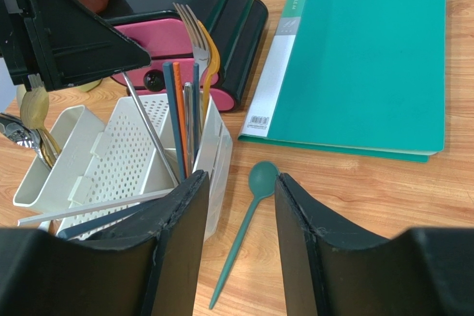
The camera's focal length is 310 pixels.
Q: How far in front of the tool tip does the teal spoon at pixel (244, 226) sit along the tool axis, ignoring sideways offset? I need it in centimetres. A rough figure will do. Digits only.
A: 8
